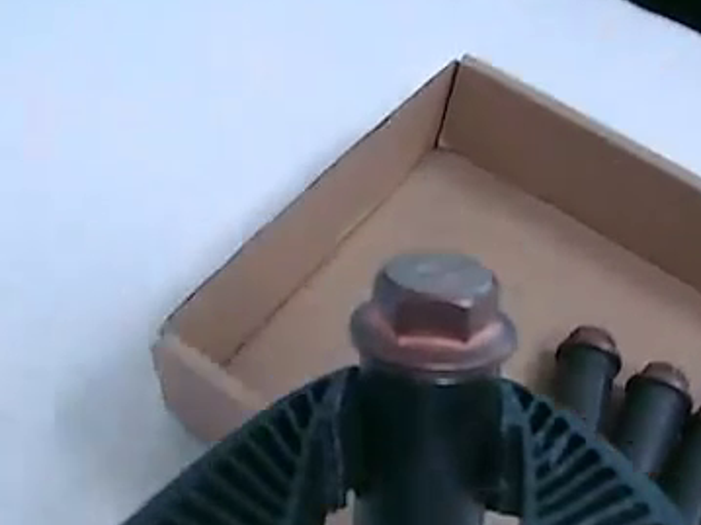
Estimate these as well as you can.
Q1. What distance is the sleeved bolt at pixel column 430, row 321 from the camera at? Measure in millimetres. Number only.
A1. 112

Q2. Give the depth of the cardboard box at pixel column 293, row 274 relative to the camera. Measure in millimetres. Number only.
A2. 286

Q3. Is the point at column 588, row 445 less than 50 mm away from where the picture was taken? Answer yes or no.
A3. no

